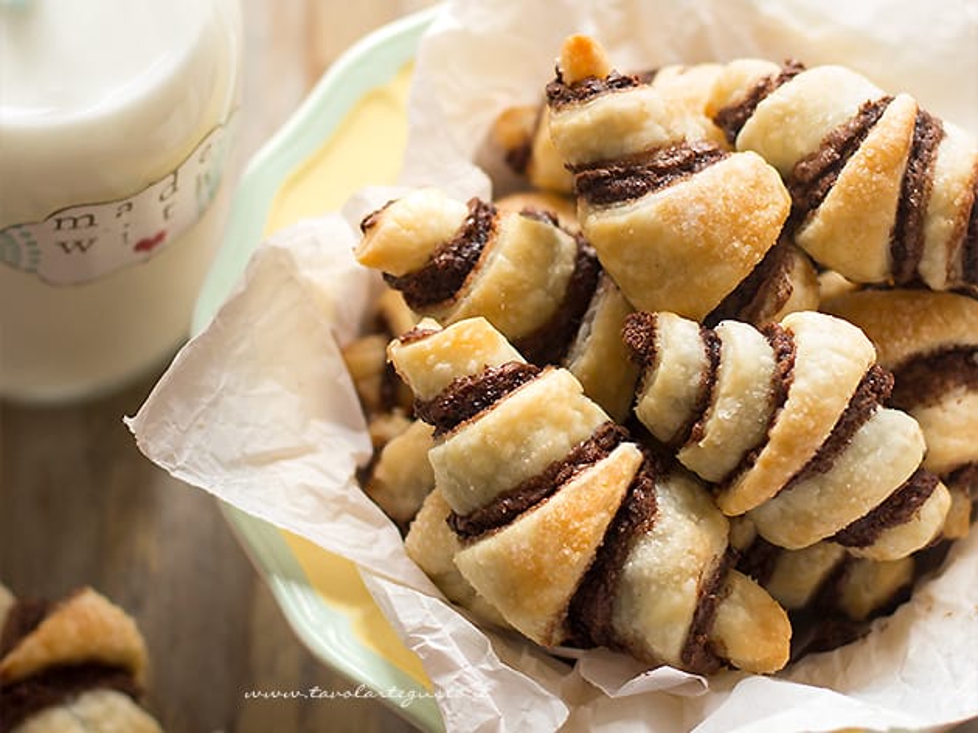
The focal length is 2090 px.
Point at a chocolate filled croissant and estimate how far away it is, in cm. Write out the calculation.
Pixel: (576, 514)
Edges: (393, 343), (775, 670)
Size in the image = sqrt((775 - 393)^2 + (670 - 343)^2) = 503 px
Physical size: about 7.5 cm
Distance from the camera = focal length * physical size / size in the image = 2090 * 7.5 / 503 = 31.2 cm
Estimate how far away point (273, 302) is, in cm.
36.0
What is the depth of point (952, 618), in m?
0.34
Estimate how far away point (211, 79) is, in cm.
36.9
